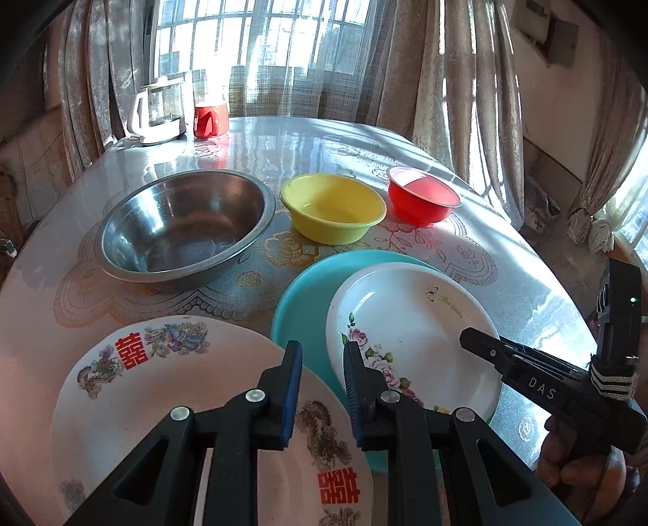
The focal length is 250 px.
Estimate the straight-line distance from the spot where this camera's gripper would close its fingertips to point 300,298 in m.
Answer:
0.076

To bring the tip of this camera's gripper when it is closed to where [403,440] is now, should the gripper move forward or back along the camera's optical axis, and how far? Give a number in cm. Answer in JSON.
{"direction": "back", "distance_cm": 7.5}

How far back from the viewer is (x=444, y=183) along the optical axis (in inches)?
13.25

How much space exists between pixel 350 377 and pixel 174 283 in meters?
0.146

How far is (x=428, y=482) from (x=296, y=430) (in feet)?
0.310

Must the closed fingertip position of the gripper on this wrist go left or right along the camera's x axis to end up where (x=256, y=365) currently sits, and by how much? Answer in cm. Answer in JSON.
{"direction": "left", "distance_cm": 3.8}

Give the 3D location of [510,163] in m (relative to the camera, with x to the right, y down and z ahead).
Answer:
(1.033, -0.653, 0.950)

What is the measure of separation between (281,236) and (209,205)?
0.090 m

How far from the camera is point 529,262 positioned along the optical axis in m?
0.342

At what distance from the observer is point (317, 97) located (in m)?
0.870

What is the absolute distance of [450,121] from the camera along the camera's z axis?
0.758m

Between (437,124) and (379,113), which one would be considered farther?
(379,113)

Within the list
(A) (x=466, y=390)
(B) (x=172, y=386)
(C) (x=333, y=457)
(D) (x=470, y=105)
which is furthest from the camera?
(D) (x=470, y=105)

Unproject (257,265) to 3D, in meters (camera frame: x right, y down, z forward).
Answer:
(-0.062, -0.016, 0.232)

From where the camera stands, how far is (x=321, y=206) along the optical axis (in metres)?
0.304

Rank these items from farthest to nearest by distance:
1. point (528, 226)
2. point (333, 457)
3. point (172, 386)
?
point (528, 226) > point (172, 386) > point (333, 457)

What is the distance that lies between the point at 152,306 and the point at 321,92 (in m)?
1.110

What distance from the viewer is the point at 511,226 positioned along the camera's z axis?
426 millimetres

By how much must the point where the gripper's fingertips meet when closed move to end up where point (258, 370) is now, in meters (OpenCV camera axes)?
(-0.037, 0.016, 0.005)

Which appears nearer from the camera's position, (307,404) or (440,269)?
(307,404)

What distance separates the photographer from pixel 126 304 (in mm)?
176

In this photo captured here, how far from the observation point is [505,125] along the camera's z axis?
820 millimetres

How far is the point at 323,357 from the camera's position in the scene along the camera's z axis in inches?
6.93

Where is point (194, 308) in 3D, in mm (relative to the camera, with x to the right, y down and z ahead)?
(-107, 22, 189)

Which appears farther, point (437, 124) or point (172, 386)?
point (437, 124)

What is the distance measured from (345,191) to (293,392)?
269 millimetres

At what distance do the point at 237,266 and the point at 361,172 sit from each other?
1.030 ft
